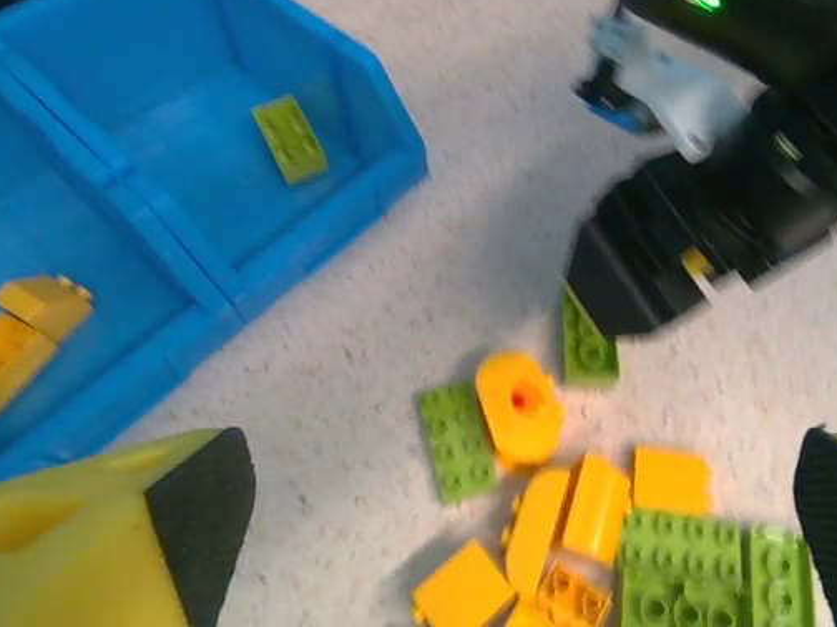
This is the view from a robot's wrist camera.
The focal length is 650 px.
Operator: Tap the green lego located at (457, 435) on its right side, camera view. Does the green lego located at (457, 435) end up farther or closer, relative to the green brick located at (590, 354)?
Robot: farther
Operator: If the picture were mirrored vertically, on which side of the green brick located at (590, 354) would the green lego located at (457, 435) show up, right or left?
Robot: left
